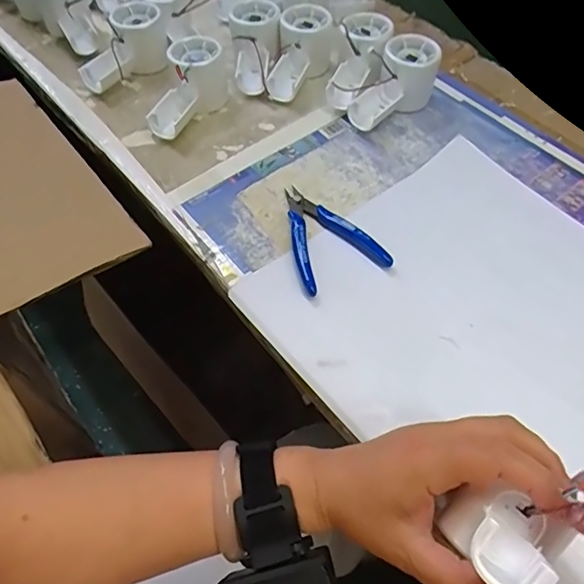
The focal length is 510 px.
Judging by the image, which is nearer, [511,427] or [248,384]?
[511,427]

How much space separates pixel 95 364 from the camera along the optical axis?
1371 mm

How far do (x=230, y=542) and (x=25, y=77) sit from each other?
0.60m

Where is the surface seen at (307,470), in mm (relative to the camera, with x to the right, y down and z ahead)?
(10, 108, 313)

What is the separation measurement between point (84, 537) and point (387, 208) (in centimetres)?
35.5

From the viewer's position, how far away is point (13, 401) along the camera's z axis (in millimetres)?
381

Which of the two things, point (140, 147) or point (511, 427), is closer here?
point (511, 427)

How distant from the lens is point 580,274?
43.5 cm

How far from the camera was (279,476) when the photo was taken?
31.0 cm

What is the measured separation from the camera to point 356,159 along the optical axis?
523mm

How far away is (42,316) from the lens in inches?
45.39

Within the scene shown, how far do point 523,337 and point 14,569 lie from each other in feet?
1.23

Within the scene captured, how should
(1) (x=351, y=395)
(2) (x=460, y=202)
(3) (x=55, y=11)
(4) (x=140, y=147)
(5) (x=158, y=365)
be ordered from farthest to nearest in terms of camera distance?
(5) (x=158, y=365) > (3) (x=55, y=11) > (4) (x=140, y=147) > (2) (x=460, y=202) > (1) (x=351, y=395)

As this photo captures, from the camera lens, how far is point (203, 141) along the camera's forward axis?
1.742 feet

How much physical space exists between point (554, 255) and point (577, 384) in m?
0.12

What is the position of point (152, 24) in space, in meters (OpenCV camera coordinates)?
(-0.158, -0.303, 0.583)

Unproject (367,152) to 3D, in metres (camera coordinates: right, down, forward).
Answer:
(0.078, -0.144, 0.530)

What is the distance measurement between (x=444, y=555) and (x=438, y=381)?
14.0 cm

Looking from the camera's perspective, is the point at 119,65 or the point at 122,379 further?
the point at 122,379

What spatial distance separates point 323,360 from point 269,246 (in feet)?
0.40

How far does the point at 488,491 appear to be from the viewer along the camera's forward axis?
0.28 m

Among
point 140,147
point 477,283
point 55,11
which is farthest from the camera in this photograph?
point 55,11

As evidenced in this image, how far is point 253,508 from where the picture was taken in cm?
30.0
